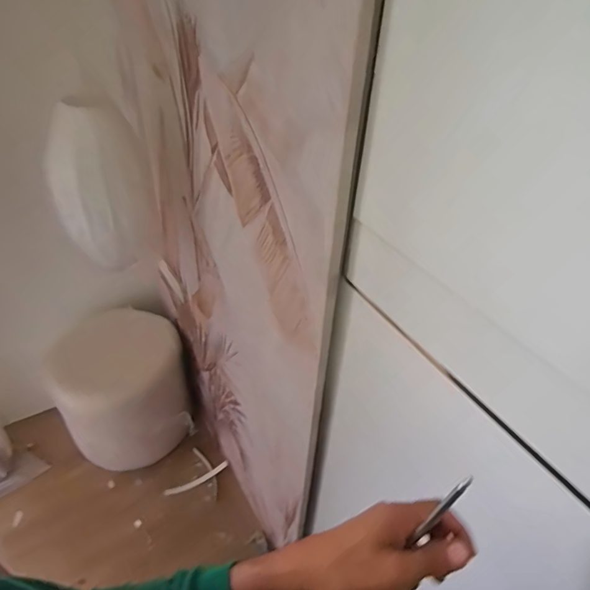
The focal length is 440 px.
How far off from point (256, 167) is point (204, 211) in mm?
325

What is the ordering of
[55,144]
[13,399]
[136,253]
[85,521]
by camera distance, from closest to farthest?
[55,144] < [136,253] < [85,521] < [13,399]

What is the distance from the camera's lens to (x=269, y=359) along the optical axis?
3.289 ft

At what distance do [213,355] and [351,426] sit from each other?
622mm

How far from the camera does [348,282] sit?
2.222ft

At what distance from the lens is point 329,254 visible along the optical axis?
64.1cm

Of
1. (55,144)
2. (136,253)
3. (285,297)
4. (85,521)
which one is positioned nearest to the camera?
(285,297)

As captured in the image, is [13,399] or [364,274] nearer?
[364,274]

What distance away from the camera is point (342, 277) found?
677 millimetres

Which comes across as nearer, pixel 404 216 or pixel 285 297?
pixel 404 216

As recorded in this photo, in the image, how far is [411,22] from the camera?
0.443 meters

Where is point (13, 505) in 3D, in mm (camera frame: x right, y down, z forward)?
(-967, 724, 1520)

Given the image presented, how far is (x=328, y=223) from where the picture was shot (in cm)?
61.4

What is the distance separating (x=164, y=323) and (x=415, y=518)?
55.96 inches

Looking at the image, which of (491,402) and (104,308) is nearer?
(491,402)

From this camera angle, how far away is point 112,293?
1.625 meters

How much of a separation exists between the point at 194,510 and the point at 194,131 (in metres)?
1.258

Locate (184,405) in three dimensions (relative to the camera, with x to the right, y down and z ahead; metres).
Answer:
(-0.419, 0.416, 1.672)

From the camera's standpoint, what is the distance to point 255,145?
0.704 meters

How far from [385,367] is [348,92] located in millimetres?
494

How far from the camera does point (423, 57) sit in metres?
0.466

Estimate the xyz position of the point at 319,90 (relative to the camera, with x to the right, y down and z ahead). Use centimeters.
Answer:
(3.0, -24.7, 53.5)

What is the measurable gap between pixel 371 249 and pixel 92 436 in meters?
1.276
